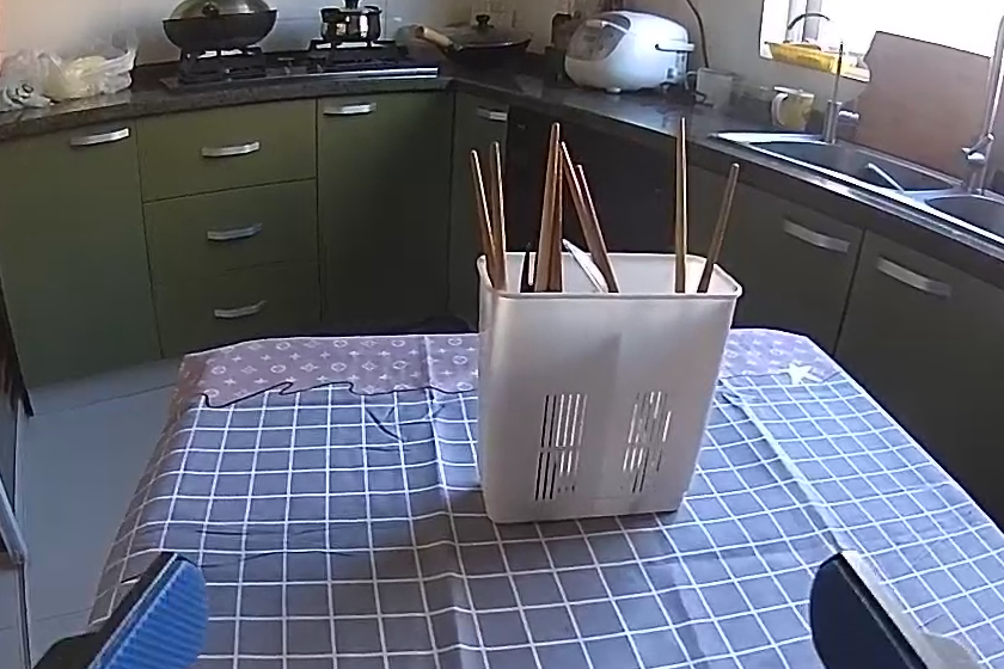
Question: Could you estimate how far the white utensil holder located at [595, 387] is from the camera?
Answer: 40.9 cm

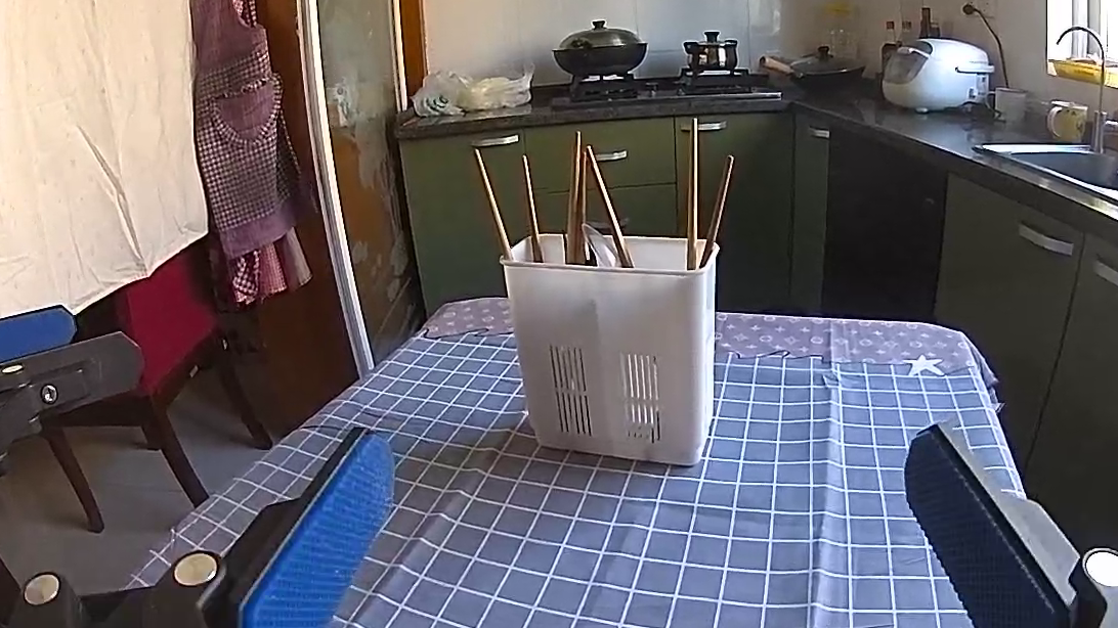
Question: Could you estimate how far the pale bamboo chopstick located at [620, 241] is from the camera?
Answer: 45.0 cm

